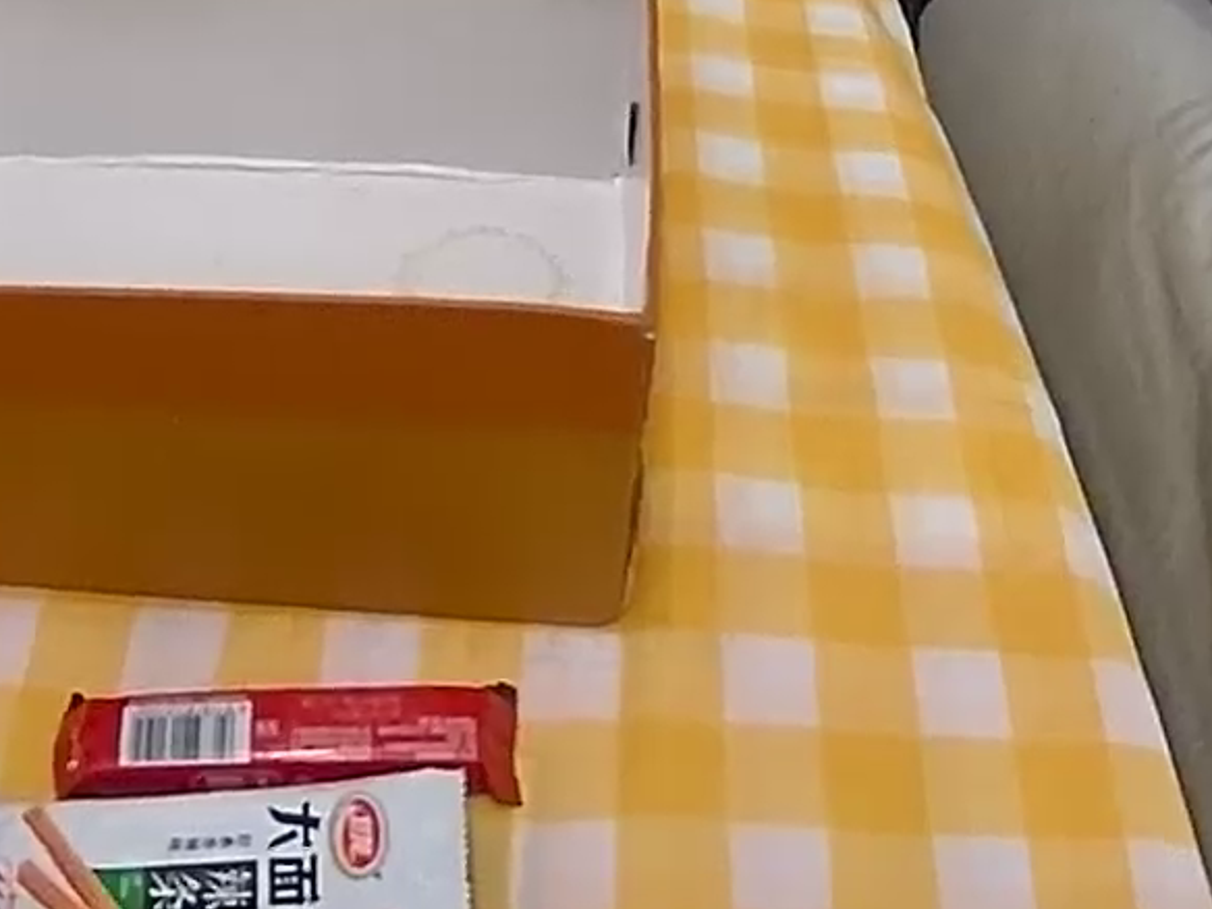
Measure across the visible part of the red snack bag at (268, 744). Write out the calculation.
Physical size ≈ 12.4 cm
Opposite edges: (57, 744), (515, 744)
Size in pixels = 515 - 57 = 458 px
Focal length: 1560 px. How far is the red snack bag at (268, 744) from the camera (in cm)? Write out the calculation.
Depth = focal length × physical size / size in pixels = 1560 × 12.4 / 458 = 42.2 cm
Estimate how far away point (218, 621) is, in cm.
44.5
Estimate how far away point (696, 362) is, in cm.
52.1
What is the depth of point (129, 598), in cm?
44.8
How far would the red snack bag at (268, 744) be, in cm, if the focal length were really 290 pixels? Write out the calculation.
Depth = focal length × physical size / size in pixels = 290 × 12.4 / 458 = 7.9 cm
